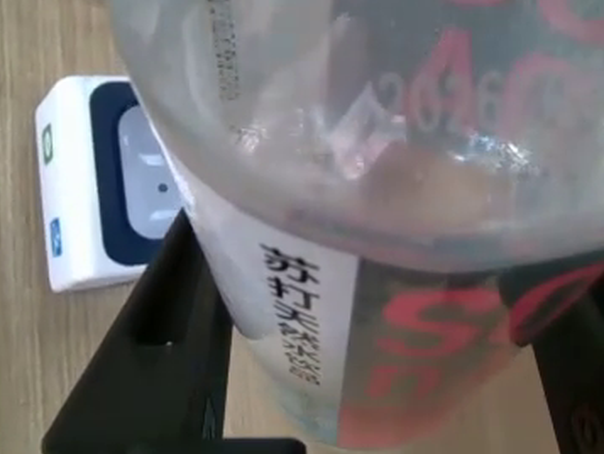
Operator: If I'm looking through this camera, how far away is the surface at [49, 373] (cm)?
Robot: 28.1 cm
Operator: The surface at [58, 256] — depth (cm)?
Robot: 27.0 cm
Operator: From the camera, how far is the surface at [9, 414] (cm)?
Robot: 27.0 cm
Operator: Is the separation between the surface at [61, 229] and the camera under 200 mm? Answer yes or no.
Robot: no
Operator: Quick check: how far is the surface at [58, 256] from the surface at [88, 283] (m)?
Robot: 0.019 m
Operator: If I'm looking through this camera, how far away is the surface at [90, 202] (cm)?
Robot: 26.9 cm
